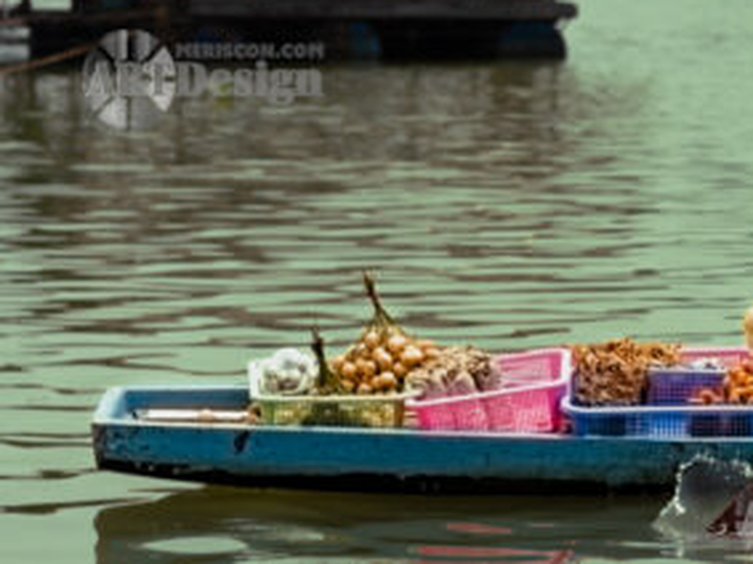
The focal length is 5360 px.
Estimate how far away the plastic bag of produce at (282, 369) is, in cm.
1640.6
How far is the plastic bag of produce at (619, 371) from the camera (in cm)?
1609.4
